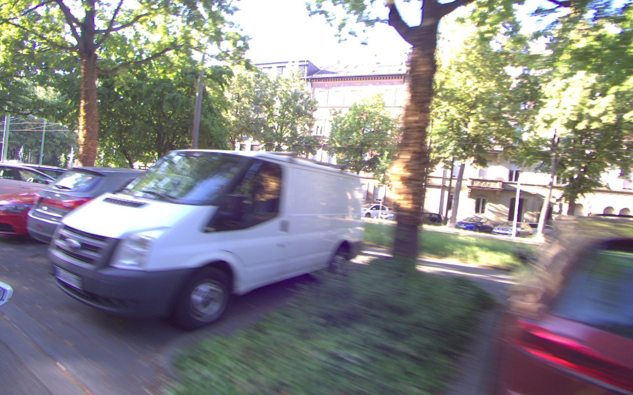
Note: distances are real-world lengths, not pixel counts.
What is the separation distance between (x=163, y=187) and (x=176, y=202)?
63 cm

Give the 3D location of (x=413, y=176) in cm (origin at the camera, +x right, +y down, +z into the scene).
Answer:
(131, -39, 448)

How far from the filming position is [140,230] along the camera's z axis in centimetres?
300

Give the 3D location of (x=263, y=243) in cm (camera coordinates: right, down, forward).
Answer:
(-67, 44, 401)

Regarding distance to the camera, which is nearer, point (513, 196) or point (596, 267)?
point (596, 267)

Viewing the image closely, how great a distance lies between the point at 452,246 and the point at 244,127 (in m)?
24.1

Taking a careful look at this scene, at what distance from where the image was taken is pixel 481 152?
23.8 m

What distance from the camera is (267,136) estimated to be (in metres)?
30.9

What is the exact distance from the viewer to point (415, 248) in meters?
4.50

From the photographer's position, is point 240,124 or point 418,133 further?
point 240,124

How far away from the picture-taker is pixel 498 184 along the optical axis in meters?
34.8

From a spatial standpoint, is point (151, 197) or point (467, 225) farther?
point (467, 225)

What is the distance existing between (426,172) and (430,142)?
42 centimetres

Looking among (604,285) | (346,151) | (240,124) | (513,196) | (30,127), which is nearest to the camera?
(604,285)

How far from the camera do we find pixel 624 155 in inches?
888

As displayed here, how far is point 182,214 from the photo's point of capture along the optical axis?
322 centimetres

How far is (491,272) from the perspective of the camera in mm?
7940

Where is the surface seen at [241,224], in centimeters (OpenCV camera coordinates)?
(-83, 19, 356)

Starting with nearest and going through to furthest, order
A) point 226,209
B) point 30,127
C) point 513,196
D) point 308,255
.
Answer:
point 226,209 < point 308,255 < point 513,196 < point 30,127

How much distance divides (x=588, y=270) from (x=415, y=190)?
292cm

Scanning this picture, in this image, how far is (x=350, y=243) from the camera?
606 centimetres

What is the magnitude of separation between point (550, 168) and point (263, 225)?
92.8 ft

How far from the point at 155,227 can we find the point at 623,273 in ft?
11.0
